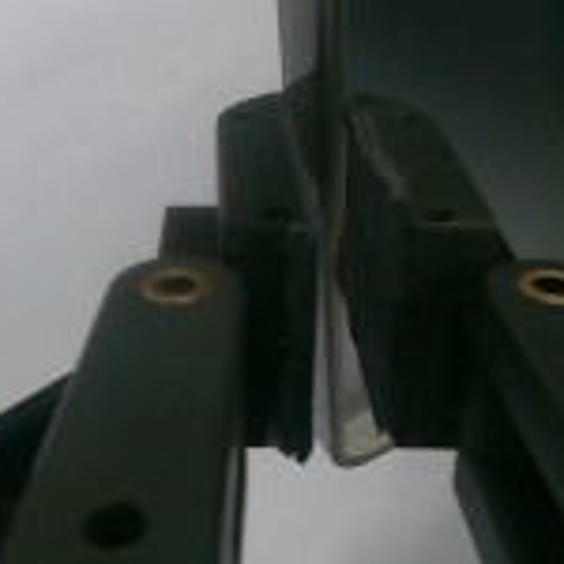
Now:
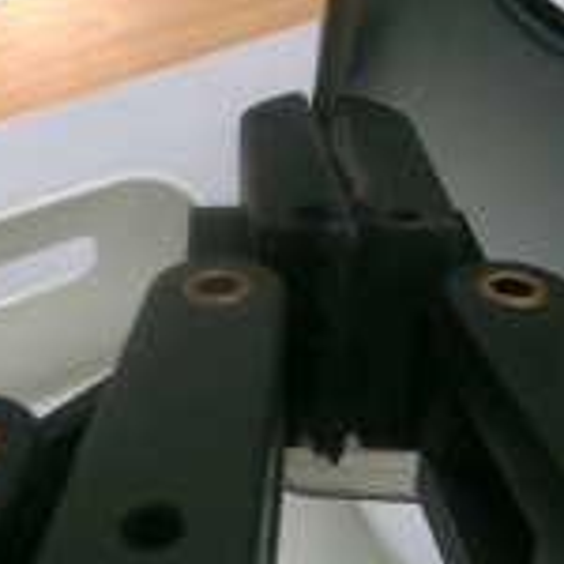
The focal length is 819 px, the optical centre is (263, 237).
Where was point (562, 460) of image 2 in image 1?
on the gripper
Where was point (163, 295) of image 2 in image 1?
on the gripper
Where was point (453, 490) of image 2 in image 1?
on the gripper
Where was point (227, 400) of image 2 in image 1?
on the gripper
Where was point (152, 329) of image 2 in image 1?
on the gripper
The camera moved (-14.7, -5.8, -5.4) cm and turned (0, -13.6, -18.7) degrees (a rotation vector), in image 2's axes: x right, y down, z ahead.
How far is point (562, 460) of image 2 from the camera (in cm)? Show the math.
Match in image 1: it moves with the camera, so can't triangulate
Depth by eye ≈ 5.8 cm
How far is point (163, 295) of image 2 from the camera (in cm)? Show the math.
Match in image 1: it moves with the camera, so can't triangulate
Depth by eye ≈ 7.8 cm
